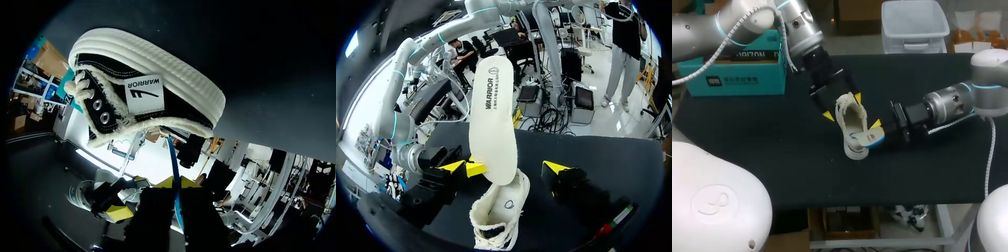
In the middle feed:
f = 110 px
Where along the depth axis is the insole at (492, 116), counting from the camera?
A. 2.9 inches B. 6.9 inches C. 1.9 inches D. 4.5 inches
B.
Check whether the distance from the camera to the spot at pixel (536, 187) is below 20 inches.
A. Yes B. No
A.
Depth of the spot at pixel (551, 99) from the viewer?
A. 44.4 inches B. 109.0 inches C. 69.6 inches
A.
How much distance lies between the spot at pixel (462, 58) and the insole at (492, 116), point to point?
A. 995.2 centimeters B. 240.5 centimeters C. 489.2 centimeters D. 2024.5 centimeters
B.
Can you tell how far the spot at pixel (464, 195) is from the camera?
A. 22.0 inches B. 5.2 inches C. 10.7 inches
C.
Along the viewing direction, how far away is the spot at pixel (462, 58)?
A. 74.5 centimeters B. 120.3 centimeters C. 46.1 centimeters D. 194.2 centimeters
D.
